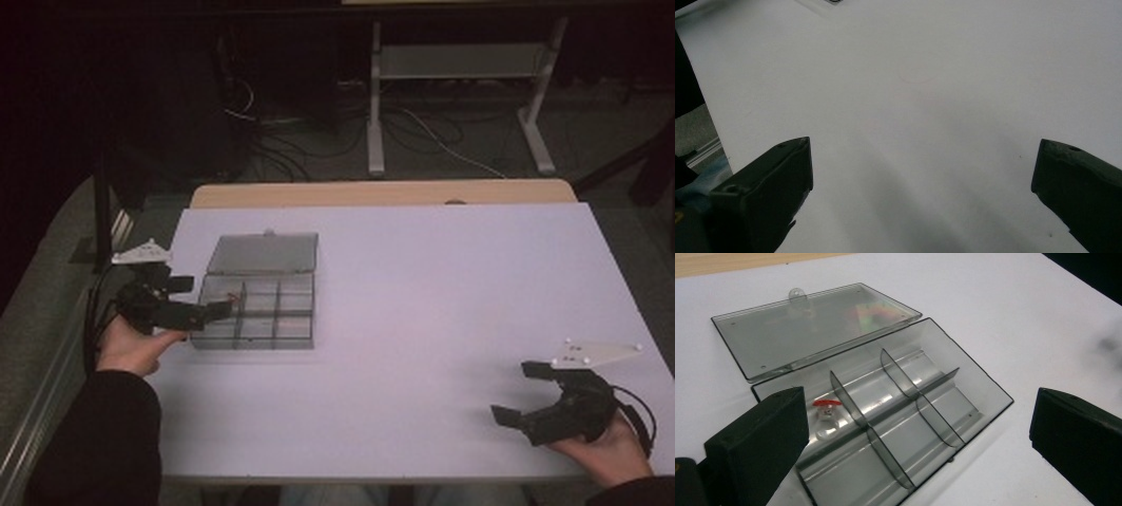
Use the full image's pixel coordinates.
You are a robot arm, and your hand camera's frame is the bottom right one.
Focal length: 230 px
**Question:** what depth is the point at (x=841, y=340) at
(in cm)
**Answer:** It's about 21.7 centimeters away.

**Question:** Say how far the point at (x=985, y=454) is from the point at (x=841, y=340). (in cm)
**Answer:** That's roughly 18.0 centimeters.

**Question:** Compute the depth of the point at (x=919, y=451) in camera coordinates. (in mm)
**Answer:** Its depth is about 208 millimeters.

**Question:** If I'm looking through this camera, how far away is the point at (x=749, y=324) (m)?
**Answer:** 0.231 meters.

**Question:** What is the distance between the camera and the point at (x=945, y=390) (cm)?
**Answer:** Estimated at 25.3 centimeters.

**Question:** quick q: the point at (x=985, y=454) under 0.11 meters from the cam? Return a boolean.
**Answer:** false

